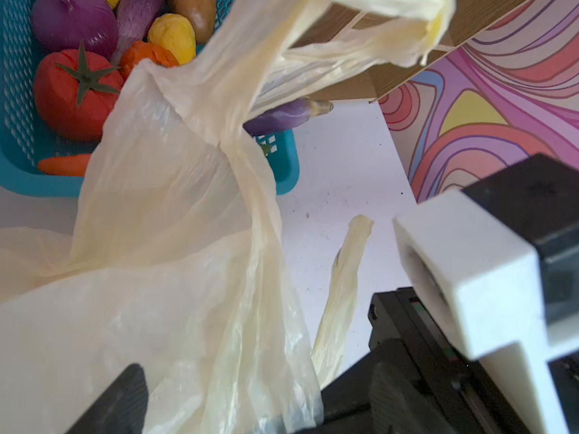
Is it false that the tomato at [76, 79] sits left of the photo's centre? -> no
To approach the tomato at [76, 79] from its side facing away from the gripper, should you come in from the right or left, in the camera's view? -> left
